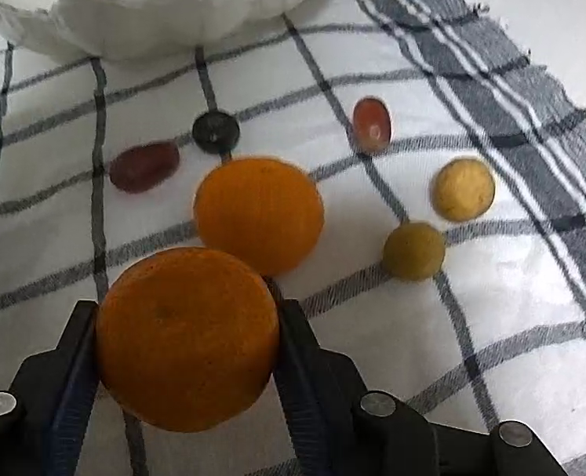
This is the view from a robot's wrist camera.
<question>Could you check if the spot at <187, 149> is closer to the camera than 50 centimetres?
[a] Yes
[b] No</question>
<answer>[a] Yes</answer>
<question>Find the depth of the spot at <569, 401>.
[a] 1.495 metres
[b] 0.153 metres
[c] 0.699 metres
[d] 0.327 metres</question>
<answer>[b] 0.153 metres</answer>
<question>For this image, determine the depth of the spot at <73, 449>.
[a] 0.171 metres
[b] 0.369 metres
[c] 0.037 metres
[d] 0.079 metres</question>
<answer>[d] 0.079 metres</answer>
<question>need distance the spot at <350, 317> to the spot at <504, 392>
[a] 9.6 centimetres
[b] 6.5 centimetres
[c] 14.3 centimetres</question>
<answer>[b] 6.5 centimetres</answer>
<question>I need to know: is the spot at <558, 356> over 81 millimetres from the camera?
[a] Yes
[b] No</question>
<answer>[a] Yes</answer>
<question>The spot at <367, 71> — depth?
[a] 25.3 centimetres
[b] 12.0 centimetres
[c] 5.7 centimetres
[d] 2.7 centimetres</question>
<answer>[a] 25.3 centimetres</answer>
